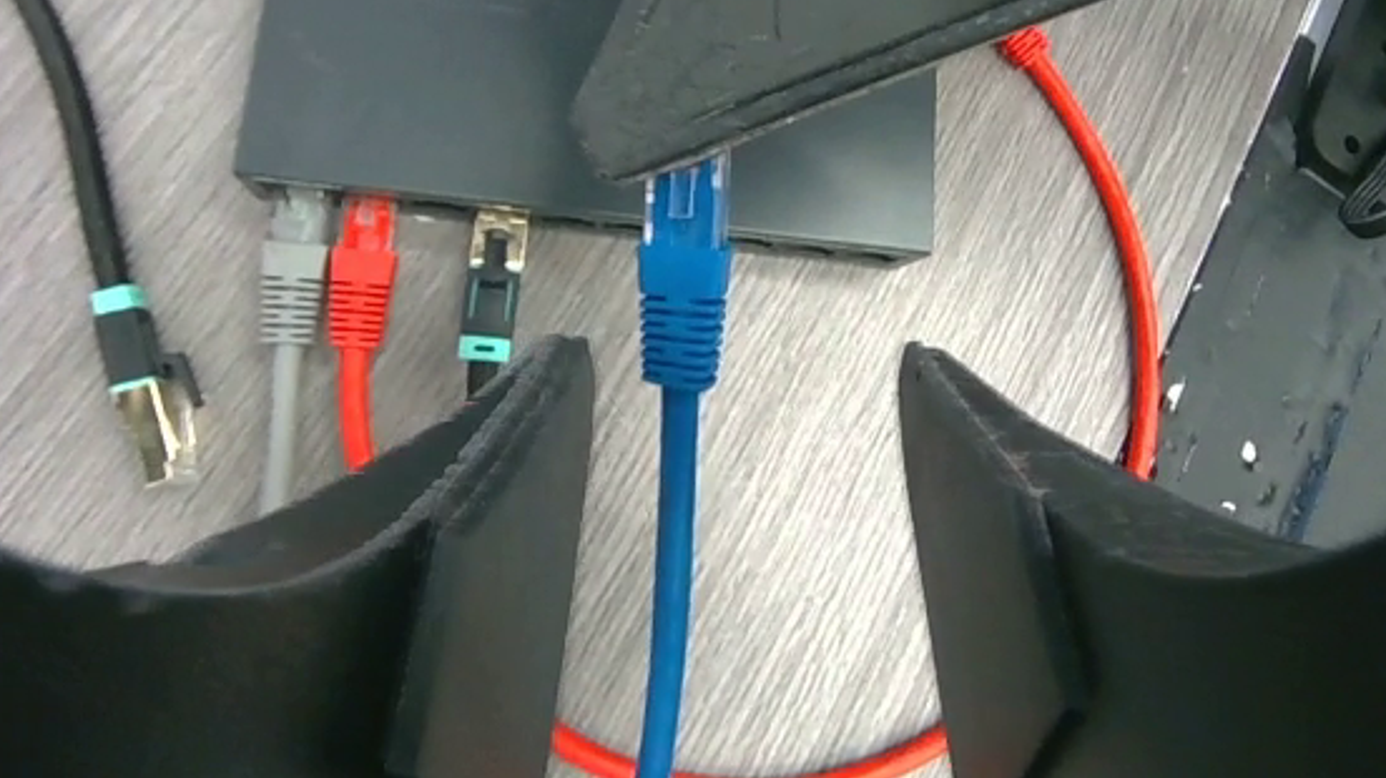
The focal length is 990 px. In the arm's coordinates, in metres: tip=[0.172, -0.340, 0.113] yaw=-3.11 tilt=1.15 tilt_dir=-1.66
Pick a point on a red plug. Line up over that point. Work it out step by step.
Red plug: at (360, 269)
Going straight down, the gripper lands at: (650, 418)
Gap right in the image ~ -0.066 m
Gap up in the image ~ 0.030 m
Image right, in the arm's axes = (cos(yaw), sin(yaw)) = (cos(-3.11), sin(-3.11)) = (-1.000, -0.032)
Image up, in the arm's axes = (-sin(yaw), cos(yaw)) = (0.032, -1.000)
Move = gap right * image right + gap up * image up = -0.066 * (-1.000, -0.032) + 0.030 * (0.032, -1.000) = (0.067, -0.028) m
Goal = tip + move = (0.172, -0.340) + (0.067, -0.028) = (0.239, -0.368) m
Distance to move = sqrt(0.067**2 + (-0.028)**2) = 0.073 m
Lined up already (within 0.02 m)? 0.073 >= 0.02, so no
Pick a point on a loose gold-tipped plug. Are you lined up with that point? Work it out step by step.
Loose gold-tipped plug: at (144, 405)
Going straight down, the gripper lands at: (650, 418)
Gap right in the image ~ -0.106 m
Gap up in the image ~ 0.000 m
Image right, in the arm's axes = (cos(yaw), sin(yaw)) = (cos(-3.11), sin(-3.11)) = (-1.000, -0.032)
Image up, in the arm's axes = (-sin(yaw), cos(yaw)) = (0.032, -1.000)
Move = gap right * image right + gap up * image up = -0.106 * (-1.000, -0.032) + 0.000 * (0.032, -1.000) = (0.106, 0.003) m
Goal = tip + move = (0.172, -0.340) + (0.106, 0.003) = (0.278, -0.337) m
Distance to move = sqrt(0.106**2 + 0.003**2) = 0.106 m
Lined up (within 0.02 m)? 0.106 >= 0.02, so no
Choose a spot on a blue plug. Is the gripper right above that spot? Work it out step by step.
Blue plug: at (686, 242)
Going straight down, the gripper lands at: (650, 418)
Gap right in the image ~ -0.009 m (measured in the arm's xy plane; from this camera angle, the point appears right of the landing spot)
Gap up in the image ~ 0.018 m
Image right, in the arm's axes = (cos(yaw), sin(yaw)) = (cos(-3.11), sin(-3.11)) = (-1.000, -0.032)
Image up, in the arm's axes = (-sin(yaw), cos(yaw)) = (0.032, -1.000)
Move = gap right * image right + gap up * image up = -0.009 * (-1.000, -0.032) + 0.018 * (0.032, -1.000) = (0.010, -0.018) m
Goal = tip + move = (0.172, -0.340) + (0.010, -0.018) = (0.182, -0.358) m
Distance to move = sqrt(0.010**2 + (-0.018)**2) = 0.021 m
Lined up (within 0.02 m)? 0.021 >= 0.02, so no
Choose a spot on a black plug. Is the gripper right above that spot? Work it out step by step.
Black plug: at (490, 302)
Going straight down, the gripper lands at: (650, 418)
Gap right in the image ~ -0.038 m
Gap up in the image ~ 0.024 m
Image right, in the arm's axes = (cos(yaw), sin(yaw)) = (cos(-3.11), sin(-3.11)) = (-1.000, -0.032)
Image up, in the arm's axes = (-sin(yaw), cos(yaw)) = (0.032, -1.000)
Move = gap right * image right + gap up * image up = -0.038 * (-1.000, -0.032) + 0.024 * (0.032, -1.000) = (0.039, -0.023) m
Goal = tip + move = (0.172, -0.340) + (0.039, -0.023) = (0.211, -0.363) m
Distance to move = sqrt(0.039**2 + (-0.023)**2) = 0.045 m
Lined up (within 0.02 m)? 0.045 >= 0.02, so no
